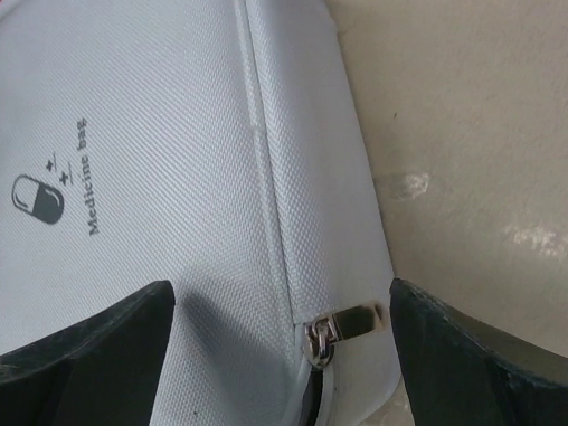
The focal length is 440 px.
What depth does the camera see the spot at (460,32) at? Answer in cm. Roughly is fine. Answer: I'd estimate 21 centimeters.
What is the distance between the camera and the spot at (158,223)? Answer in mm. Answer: It's roughly 163 millimeters from the lens.
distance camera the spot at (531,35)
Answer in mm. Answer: 198 millimeters, roughly.
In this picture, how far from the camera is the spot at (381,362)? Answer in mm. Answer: I'd estimate 178 millimeters.
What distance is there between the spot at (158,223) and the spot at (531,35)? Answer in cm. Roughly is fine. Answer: Estimated: 18 centimeters.
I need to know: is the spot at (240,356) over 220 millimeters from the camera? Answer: No.
